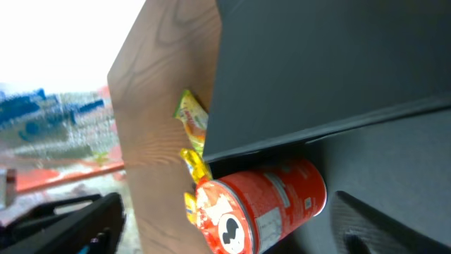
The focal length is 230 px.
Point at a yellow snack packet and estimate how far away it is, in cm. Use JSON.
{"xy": [199, 170], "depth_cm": 35.1}
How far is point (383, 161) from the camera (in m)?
0.17
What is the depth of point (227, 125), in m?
0.21
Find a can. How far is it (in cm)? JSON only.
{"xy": [256, 204], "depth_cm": 16.7}
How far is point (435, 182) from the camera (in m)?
0.15
